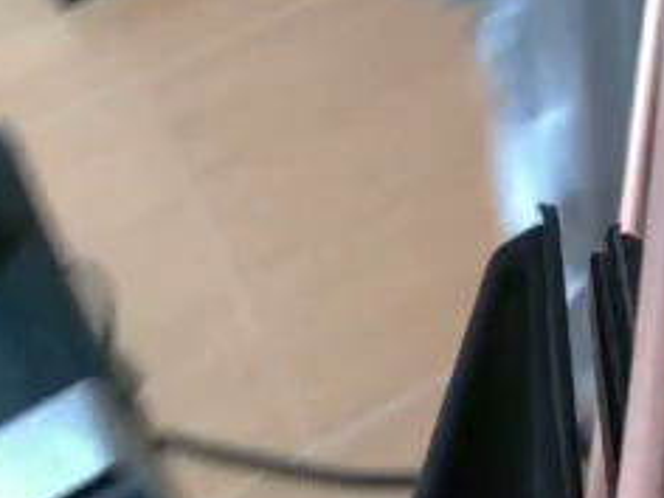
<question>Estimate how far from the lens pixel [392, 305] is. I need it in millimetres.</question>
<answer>1299 mm</answer>
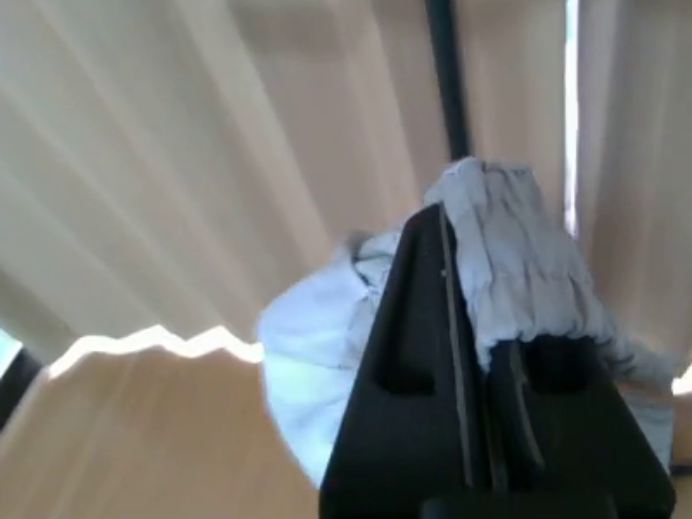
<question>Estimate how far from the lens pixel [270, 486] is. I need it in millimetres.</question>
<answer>1240 mm</answer>
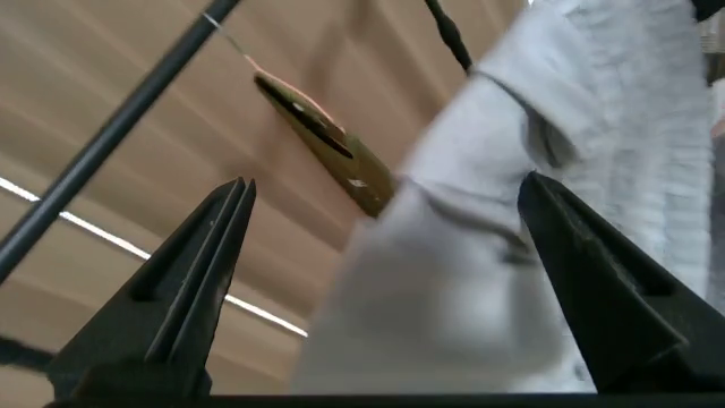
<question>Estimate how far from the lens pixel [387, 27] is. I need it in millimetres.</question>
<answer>811 mm</answer>
